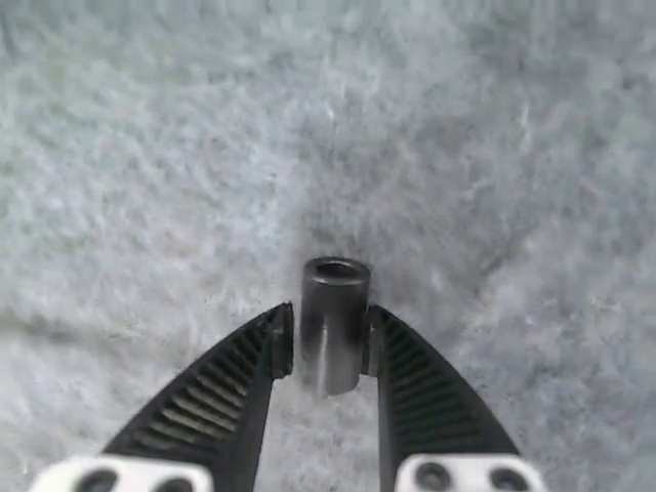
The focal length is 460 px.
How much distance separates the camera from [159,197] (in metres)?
0.129

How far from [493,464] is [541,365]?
76mm

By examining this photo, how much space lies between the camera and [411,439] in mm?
83

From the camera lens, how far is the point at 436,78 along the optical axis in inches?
4.62

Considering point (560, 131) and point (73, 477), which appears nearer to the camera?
point (73, 477)

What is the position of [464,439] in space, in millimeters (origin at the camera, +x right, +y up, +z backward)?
(25, -35, -82)

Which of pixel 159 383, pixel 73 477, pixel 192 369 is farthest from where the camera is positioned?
pixel 159 383

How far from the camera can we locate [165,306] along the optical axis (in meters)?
0.140

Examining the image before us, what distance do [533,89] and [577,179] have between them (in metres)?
0.027

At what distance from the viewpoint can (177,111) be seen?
4.80 inches

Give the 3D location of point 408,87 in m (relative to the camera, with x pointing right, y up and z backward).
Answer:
(0.022, 0.039, -0.118)

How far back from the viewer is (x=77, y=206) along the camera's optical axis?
0.131 m

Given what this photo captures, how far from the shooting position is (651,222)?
0.127 meters

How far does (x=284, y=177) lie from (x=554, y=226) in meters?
0.075

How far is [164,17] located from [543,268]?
12.0 centimetres

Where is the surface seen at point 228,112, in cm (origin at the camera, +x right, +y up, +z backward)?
(-2.5, 3.4, -12.2)

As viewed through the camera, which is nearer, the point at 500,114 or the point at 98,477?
the point at 98,477

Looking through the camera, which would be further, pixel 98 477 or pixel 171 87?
pixel 171 87

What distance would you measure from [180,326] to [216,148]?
0.183 ft

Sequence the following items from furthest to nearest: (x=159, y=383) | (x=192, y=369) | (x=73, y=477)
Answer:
(x=159, y=383) → (x=192, y=369) → (x=73, y=477)

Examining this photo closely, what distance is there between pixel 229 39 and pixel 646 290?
0.134 m

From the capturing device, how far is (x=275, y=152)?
0.124m

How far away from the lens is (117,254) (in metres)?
0.135
